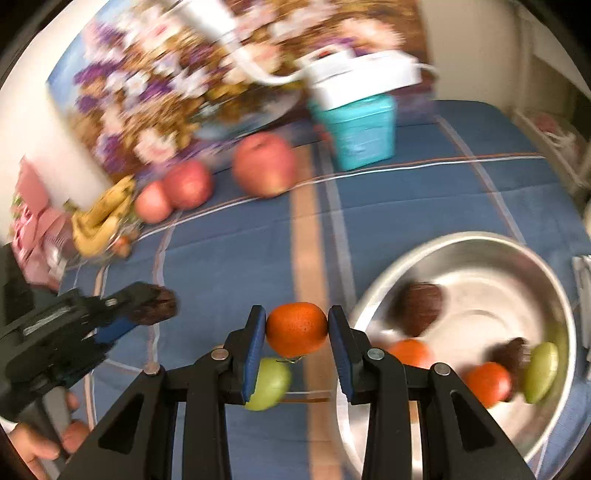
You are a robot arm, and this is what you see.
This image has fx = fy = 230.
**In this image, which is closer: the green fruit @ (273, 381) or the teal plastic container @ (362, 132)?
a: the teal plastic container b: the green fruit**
b

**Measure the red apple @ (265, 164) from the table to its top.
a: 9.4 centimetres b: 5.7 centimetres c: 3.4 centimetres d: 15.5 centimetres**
b

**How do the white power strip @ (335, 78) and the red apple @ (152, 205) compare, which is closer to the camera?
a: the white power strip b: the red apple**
a

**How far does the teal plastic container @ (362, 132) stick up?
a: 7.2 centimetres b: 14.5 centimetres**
a

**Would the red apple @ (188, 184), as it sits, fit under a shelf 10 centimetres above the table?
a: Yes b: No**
a

